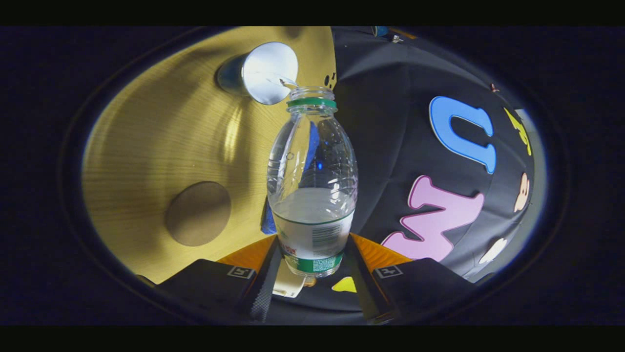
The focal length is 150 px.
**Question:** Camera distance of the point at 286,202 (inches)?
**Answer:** 3.9

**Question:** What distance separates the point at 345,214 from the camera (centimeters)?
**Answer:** 10.3

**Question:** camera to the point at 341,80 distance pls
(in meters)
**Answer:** 0.433

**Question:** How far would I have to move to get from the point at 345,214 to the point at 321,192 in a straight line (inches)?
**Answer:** 1.1

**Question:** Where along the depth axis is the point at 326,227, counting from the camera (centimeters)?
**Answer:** 10.0

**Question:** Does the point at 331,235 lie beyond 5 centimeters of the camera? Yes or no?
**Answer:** Yes

